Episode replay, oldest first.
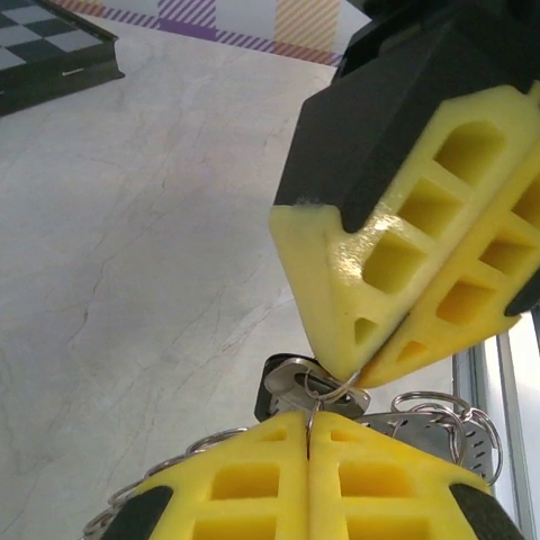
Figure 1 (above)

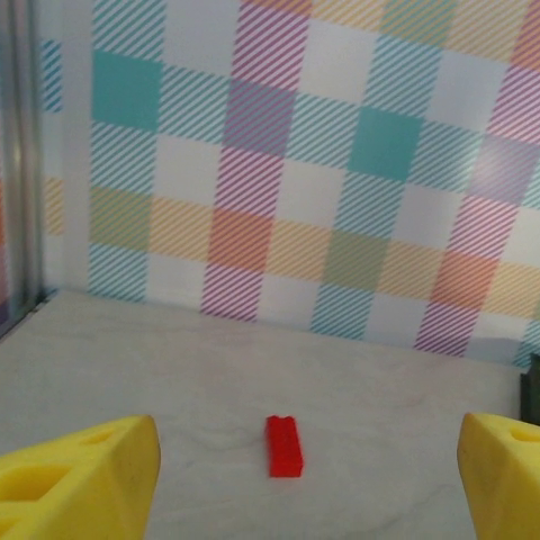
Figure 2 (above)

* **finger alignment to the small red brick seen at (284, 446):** left by 2.1 centimetres, down by 27.6 centimetres
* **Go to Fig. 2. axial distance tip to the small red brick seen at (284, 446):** 25.0 centimetres
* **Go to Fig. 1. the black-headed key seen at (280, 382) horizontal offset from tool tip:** left by 0.7 centimetres
